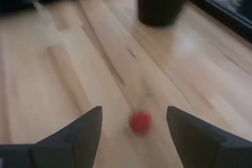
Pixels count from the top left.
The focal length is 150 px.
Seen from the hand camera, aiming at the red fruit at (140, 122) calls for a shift down.
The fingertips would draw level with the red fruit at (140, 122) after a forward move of 4.9 centimetres.
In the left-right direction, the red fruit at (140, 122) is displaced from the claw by 0.9 centimetres right.
